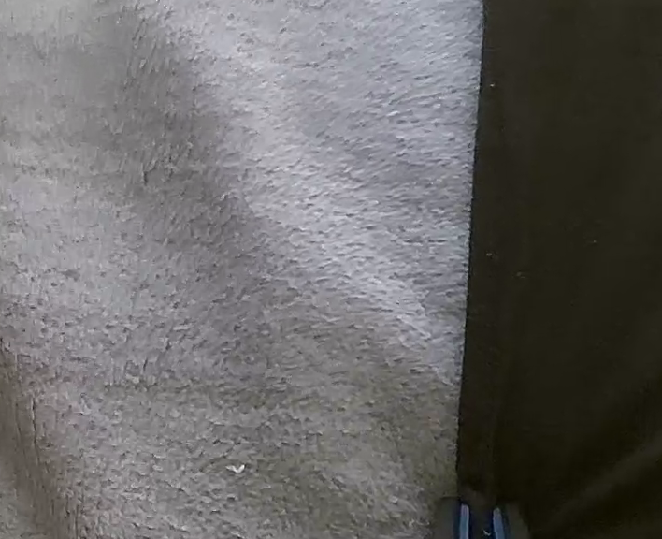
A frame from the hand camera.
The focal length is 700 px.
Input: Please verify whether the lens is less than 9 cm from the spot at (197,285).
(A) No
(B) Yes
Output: (A) No
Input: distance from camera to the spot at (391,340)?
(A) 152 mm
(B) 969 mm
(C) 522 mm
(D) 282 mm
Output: (A) 152 mm
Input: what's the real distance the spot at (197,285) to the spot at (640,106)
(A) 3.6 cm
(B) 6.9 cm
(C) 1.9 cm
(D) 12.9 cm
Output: (D) 12.9 cm
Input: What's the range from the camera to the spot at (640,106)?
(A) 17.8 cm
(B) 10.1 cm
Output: (A) 17.8 cm
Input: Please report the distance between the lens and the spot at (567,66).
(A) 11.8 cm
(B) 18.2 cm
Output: (B) 18.2 cm
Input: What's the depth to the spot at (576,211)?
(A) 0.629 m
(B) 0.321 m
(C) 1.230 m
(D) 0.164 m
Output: (D) 0.164 m
